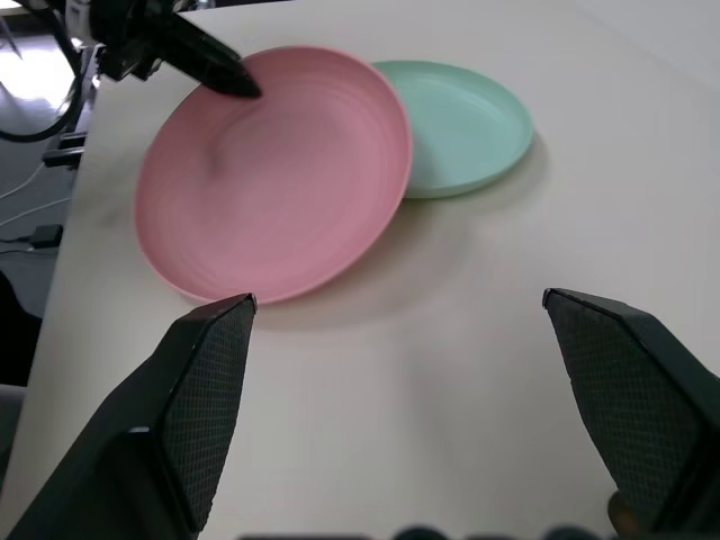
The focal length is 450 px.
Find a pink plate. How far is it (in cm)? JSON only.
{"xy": [266, 194], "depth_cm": 30.5}
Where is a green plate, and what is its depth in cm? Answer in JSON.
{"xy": [470, 126], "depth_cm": 35.7}
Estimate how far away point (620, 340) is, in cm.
7.5
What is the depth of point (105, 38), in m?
0.26
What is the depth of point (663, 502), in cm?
6.5
